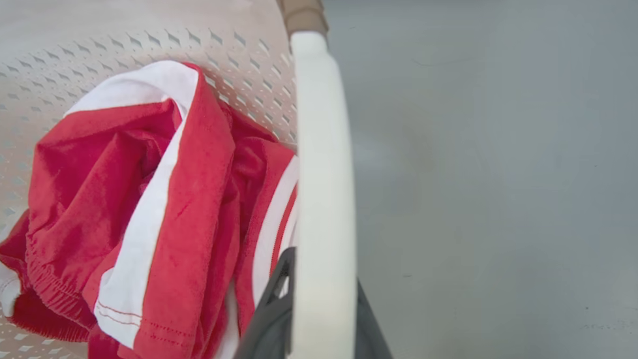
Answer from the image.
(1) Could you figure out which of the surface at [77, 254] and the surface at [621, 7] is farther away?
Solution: The surface at [621, 7].
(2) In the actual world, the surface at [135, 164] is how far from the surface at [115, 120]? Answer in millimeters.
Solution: ~29 mm.
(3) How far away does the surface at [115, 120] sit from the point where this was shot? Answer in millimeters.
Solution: ~202 mm.
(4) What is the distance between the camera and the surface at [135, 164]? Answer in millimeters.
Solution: ~202 mm.
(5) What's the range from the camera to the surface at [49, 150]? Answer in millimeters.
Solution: ~194 mm.
